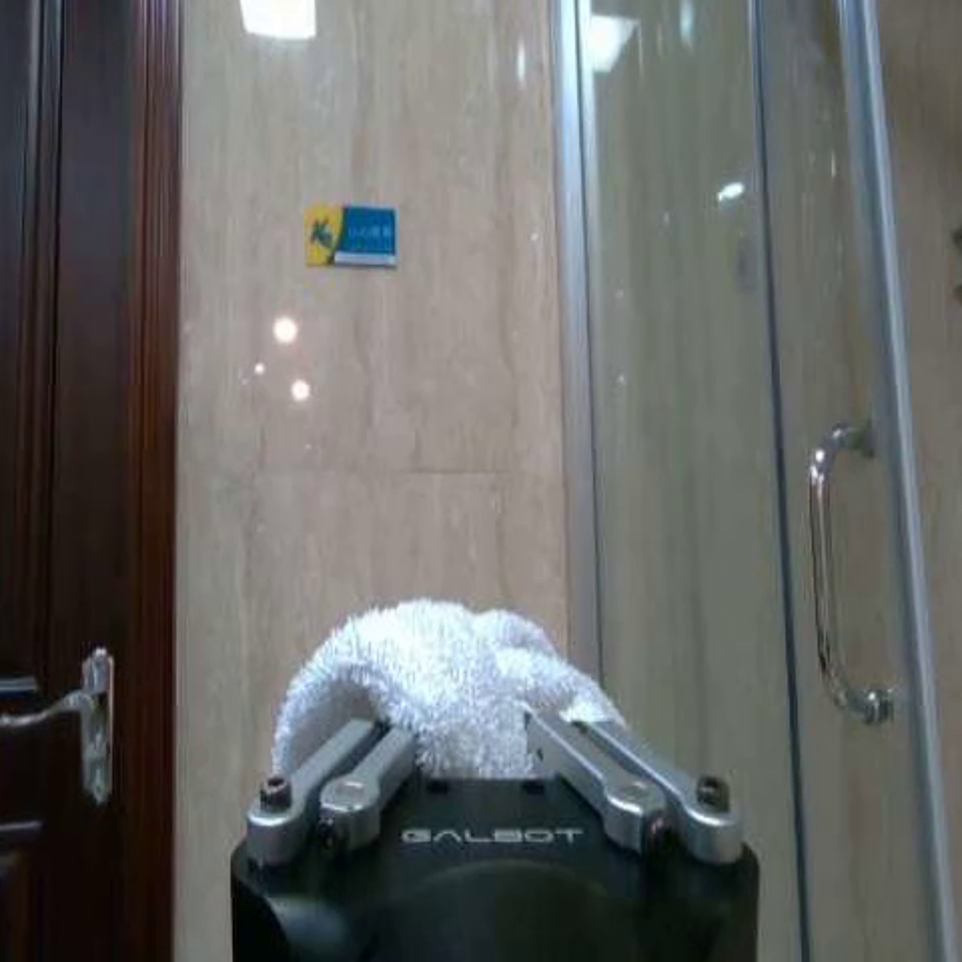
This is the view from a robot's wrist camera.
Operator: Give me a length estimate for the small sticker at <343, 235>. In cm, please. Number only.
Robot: 12.1
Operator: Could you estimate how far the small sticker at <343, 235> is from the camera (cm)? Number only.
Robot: 87.9
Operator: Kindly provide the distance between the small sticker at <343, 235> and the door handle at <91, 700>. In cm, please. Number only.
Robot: 57.2
